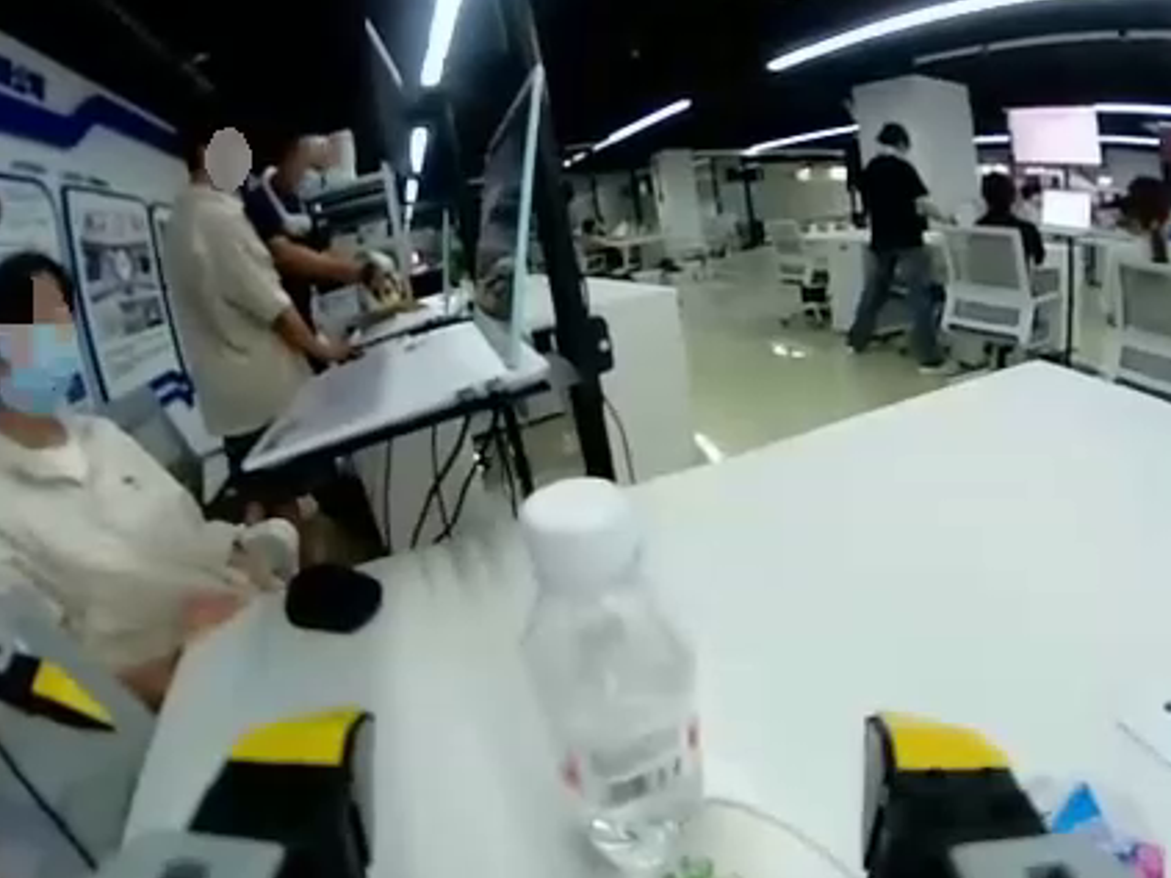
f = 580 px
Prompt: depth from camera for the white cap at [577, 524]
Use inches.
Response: 6.2 in or so.

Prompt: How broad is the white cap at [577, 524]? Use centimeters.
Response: About 3.2 cm across.

